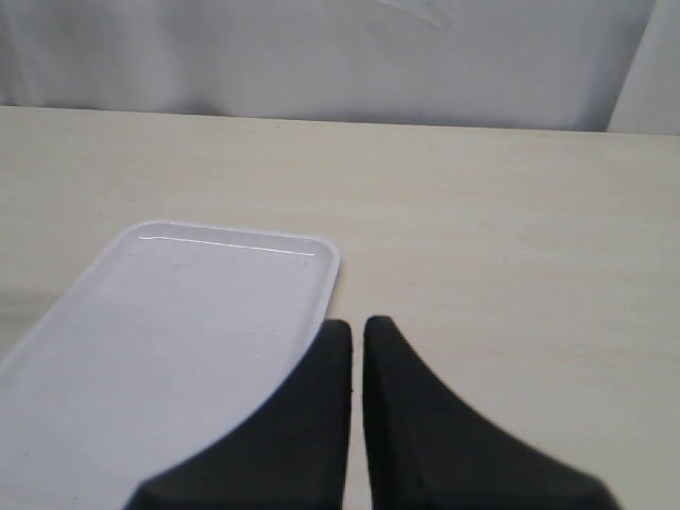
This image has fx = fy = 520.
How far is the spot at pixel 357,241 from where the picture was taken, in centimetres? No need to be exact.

About 48 centimetres.

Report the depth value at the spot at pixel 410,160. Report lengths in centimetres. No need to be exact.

The spot at pixel 410,160 sits about 61 centimetres away.

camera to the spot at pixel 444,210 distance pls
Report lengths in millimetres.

It's roughly 522 millimetres from the lens.

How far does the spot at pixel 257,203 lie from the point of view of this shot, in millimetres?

Looks like 529 millimetres.

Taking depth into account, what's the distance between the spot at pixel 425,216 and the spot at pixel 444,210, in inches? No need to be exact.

Close to 1 inch.

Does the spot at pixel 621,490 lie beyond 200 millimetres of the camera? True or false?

True

